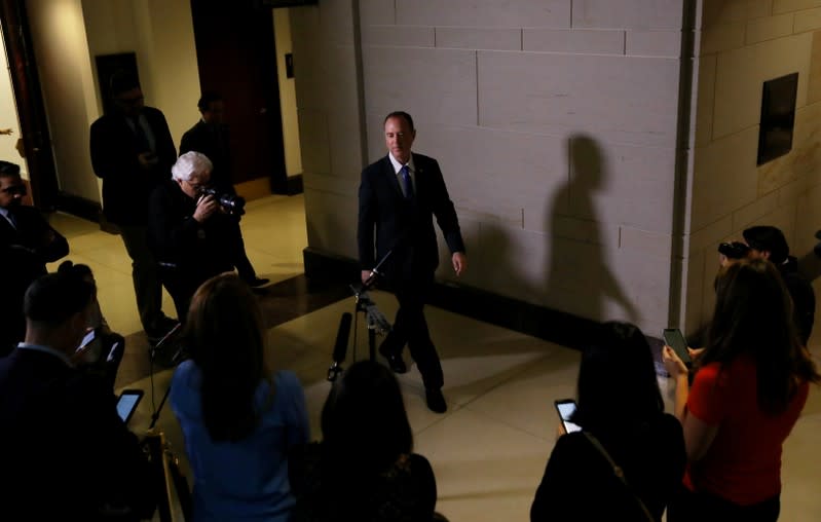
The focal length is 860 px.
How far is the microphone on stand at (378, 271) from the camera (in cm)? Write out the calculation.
Opposite edges: (392, 248), (363, 289)
True span ~ 26.5 cm
Apparent span = sqrt((392 - 363)**2 + (289 - 248)**2) = 50 px
Distance from the camera = focal length * true span / apparent span = 860 * 26.5 / 50 = 455.8 cm
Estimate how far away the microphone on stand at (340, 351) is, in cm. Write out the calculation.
Opposite edges: (348, 312), (333, 381)
True span ~ 29.7 cm
Apparent span = sqrt((348 - 333)**2 + (381 - 312)**2) = 71 px
Distance from the camera = focal length * true span / apparent span = 860 * 29.7 / 71 = 359.7 cm
